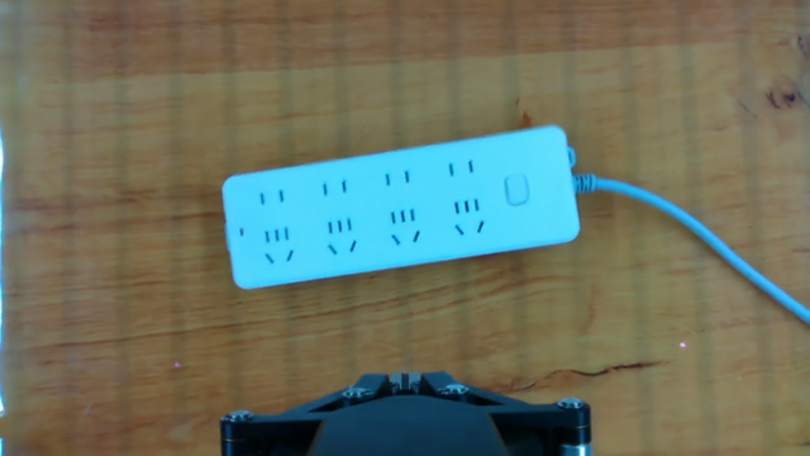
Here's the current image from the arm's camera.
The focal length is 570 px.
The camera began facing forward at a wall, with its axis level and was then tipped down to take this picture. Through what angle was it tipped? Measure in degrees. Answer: 85°
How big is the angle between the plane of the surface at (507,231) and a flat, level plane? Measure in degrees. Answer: 1°
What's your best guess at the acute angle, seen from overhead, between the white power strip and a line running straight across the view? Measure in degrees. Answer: 8°
